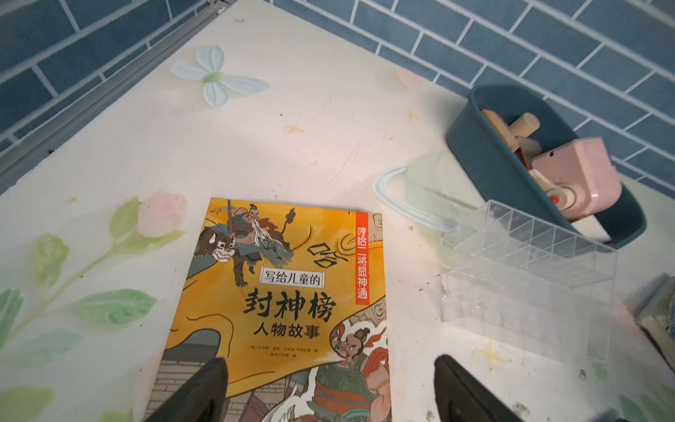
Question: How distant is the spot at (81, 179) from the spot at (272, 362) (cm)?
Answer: 22.6

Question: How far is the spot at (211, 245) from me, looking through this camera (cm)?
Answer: 20.8

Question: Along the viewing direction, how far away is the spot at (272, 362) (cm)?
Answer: 17.4

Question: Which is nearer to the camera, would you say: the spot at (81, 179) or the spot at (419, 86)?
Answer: spot at (81, 179)

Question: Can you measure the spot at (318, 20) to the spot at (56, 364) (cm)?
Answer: 51.5

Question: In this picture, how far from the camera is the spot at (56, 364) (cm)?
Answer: 15.4

